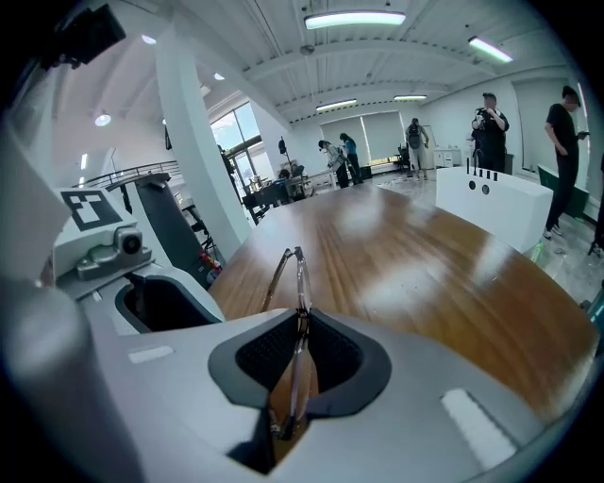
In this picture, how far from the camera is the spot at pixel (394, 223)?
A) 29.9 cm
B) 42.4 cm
A) 29.9 cm
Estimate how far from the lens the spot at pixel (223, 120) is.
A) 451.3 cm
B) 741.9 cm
A) 451.3 cm
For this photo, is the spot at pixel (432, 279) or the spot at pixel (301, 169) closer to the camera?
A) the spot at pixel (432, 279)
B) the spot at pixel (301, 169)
A) the spot at pixel (432, 279)
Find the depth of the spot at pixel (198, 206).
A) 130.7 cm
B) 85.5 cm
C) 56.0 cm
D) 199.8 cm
B) 85.5 cm
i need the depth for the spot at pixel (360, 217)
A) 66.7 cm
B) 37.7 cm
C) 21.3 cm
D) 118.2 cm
B) 37.7 cm
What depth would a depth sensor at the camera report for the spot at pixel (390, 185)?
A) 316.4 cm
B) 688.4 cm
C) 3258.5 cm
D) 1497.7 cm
A) 316.4 cm
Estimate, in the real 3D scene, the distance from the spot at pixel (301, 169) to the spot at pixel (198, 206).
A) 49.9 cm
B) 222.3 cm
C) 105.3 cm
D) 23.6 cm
B) 222.3 cm
